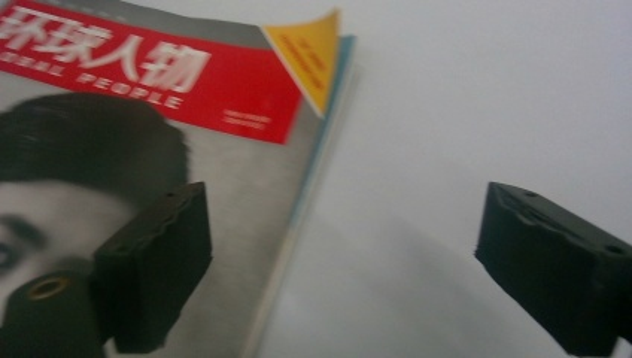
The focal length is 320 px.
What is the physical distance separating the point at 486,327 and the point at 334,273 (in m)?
0.054

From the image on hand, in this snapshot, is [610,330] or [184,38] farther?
[184,38]

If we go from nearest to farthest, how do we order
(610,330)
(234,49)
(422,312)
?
(610,330)
(422,312)
(234,49)

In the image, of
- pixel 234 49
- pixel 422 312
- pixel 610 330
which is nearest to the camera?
pixel 610 330

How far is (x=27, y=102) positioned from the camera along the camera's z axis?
0.505ft

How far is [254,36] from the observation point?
0.171 metres

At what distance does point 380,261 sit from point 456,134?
67 millimetres

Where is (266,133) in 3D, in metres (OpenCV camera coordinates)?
(-0.022, -0.021, 0.144)

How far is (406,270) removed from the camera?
0.383 ft

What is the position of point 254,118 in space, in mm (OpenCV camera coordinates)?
(-28, -28, 148)

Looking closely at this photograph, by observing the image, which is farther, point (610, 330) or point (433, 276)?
point (433, 276)

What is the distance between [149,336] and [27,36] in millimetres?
197

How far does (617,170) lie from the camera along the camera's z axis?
13.3 centimetres

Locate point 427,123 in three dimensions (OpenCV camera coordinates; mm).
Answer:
(51, -26, 145)

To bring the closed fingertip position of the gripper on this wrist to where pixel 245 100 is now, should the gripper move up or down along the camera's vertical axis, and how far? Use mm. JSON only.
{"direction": "up", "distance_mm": 46}

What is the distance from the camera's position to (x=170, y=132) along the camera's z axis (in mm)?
145

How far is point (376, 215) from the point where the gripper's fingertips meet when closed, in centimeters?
2.1

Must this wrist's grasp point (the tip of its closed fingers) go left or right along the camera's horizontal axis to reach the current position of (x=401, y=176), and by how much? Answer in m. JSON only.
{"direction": "right", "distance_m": 0.027}

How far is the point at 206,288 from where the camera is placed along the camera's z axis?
0.115 metres

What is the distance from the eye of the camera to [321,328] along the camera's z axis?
10.9 cm

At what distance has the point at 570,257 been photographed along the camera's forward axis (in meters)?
0.064

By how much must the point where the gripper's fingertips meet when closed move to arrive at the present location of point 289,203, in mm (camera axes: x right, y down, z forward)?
(-19, 1, 17)

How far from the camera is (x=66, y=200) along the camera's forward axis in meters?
0.131

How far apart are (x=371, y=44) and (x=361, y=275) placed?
0.384 ft

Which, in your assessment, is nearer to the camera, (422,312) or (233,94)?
(422,312)

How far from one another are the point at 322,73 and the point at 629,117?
140mm

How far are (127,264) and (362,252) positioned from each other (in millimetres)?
81
